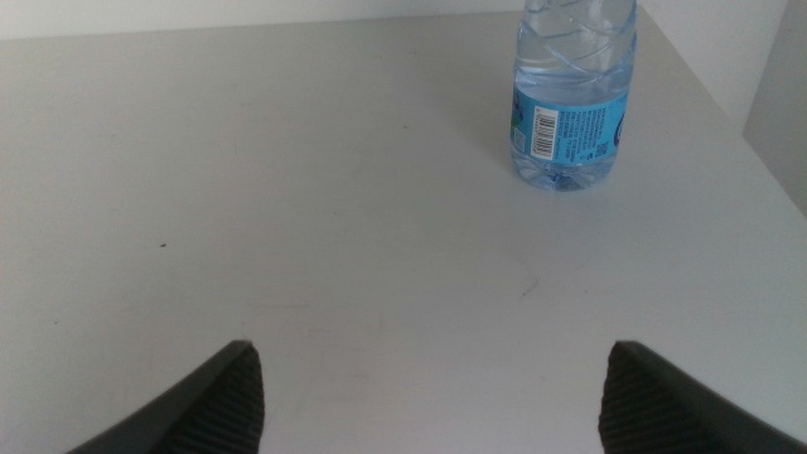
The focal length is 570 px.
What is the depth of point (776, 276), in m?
0.286
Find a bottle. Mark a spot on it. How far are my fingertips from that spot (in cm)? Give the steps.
Where the fingertips would meet: pixel (430, 383), depth ≈ 11.9 cm
Bottle: pixel (575, 51), depth ≈ 29.9 cm
Forward = object depth − fingertip depth = 29.9 − 11.9 = 18.0 cm
Right of the fingertips ≈ 8.7 cm
Down from the fingertips ≈ -12.5 cm
Total distance = √(forward² + right² + down²) = √(18.0² + 8.7² + (-12.5)²) = 23.6 cm
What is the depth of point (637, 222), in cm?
32.6
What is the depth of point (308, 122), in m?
0.439
